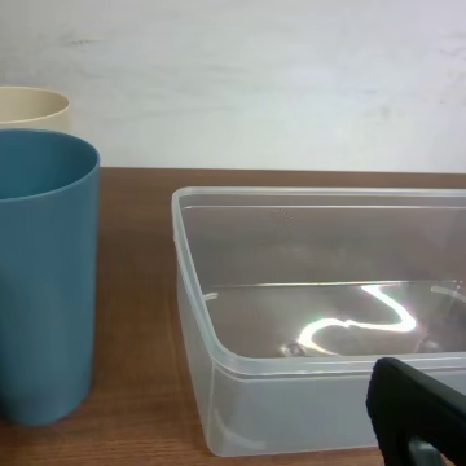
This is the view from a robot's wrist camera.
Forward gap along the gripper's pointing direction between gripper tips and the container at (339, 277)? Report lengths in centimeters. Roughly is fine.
28
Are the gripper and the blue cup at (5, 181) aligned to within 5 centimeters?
Nope.
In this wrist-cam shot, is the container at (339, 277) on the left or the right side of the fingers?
right
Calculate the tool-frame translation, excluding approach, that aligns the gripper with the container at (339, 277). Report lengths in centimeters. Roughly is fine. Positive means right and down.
16, 14
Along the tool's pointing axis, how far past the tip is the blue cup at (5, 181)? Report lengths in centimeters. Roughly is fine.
17
